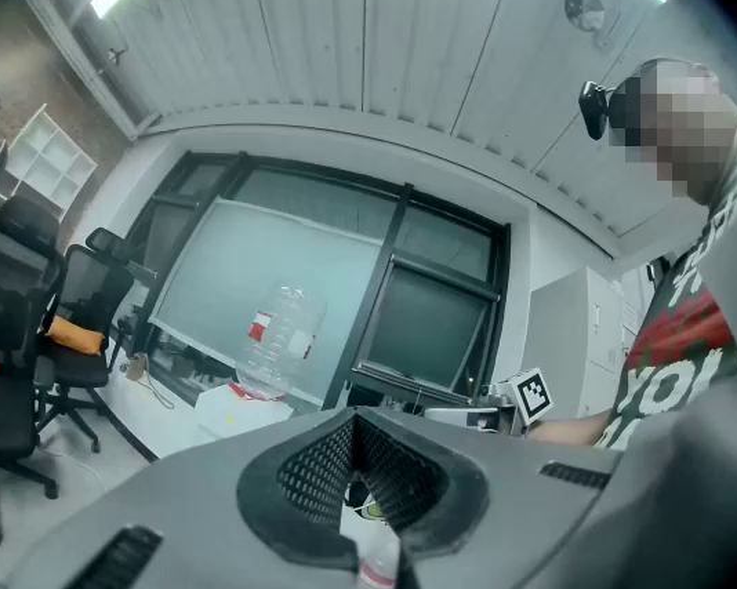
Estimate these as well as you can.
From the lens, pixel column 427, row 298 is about 1.50 m away.
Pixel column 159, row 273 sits 1.24 m from the camera.
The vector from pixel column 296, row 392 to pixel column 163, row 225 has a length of 2.17 m.
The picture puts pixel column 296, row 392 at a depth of 1.19 m.
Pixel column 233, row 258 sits 1.43 m from the camera.
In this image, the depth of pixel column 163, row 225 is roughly 1.54 m.
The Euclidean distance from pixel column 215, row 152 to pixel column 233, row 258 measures 1.46 m.
